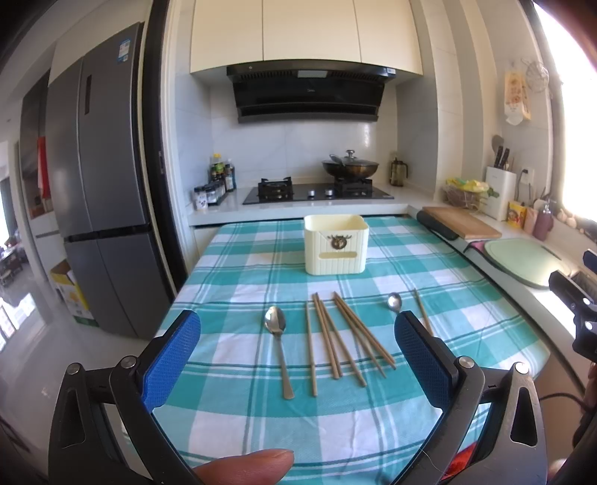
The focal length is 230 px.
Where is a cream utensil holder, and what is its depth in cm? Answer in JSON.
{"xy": [336, 241], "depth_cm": 55.9}
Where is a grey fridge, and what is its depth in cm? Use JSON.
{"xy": [100, 202], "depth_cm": 83.0}
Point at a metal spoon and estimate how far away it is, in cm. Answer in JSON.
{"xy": [274, 322], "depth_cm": 42.8}
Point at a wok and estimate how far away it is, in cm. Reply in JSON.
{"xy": [349, 167], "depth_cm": 108.3}
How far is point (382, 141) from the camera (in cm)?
139.9
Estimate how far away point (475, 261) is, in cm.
55.2
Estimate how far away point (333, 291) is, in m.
0.535
